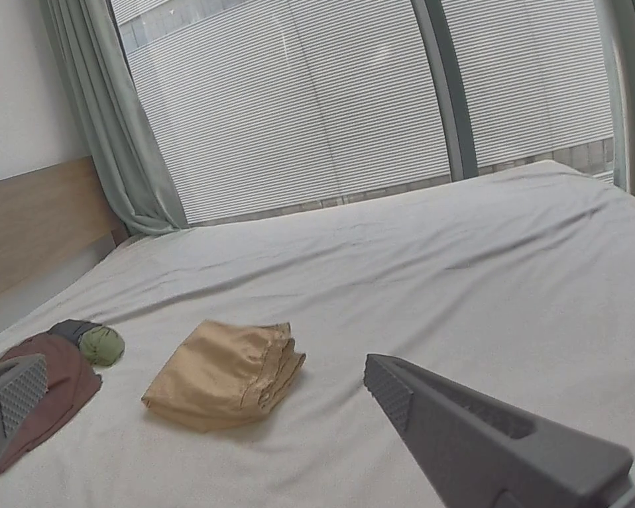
Q: The surface at (138,473) is how far from the surface at (160,73)?
A: 160.8 cm.
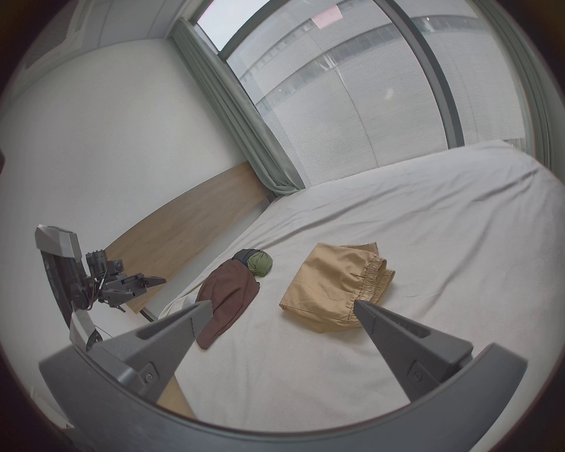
Q: The surface at (182,114) is how far from the surface at (221,244)?
A: 119.0 cm.
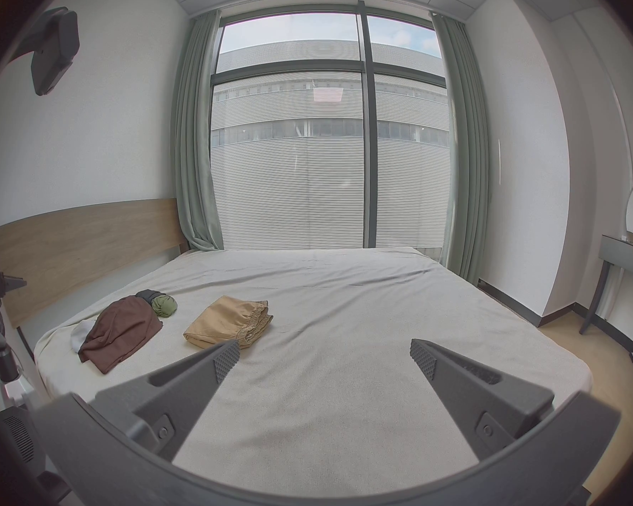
Q: The surface at (177,297) is how far from the surface at (289,129)?
A: 146.2 cm.
